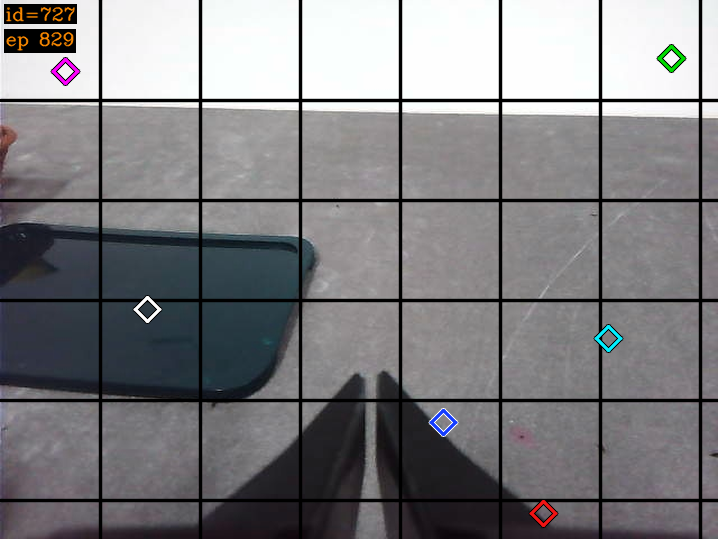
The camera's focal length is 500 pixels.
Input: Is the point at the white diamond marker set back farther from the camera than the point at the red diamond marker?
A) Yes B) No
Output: A
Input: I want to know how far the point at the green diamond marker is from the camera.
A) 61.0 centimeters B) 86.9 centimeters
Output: A
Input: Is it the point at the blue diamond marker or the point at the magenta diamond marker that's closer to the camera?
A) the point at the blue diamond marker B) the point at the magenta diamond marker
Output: A
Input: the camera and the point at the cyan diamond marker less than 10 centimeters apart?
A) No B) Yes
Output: A
